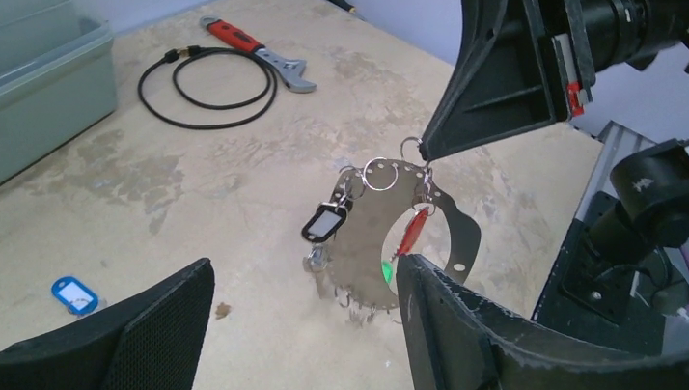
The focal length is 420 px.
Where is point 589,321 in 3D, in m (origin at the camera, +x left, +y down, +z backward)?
(-0.261, 0.135, -0.446)

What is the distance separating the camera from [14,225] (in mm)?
409

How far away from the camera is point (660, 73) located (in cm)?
62.7

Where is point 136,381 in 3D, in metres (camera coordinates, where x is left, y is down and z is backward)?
(0.041, 0.037, -0.080)

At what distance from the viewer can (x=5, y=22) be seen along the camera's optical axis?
37.2 cm

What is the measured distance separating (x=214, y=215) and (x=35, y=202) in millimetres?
189

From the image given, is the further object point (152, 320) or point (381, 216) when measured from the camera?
point (381, 216)

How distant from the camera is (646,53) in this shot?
0.279 m

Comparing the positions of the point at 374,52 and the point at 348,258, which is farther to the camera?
the point at 374,52

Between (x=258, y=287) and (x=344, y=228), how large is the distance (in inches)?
6.21

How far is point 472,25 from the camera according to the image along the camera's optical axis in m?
0.268

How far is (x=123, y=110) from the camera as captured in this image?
0.539m

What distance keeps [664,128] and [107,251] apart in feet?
2.641

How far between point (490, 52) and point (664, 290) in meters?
0.416

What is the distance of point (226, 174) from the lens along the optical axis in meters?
0.499

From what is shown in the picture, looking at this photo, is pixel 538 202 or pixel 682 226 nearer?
pixel 682 226

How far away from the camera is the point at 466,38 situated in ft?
0.893
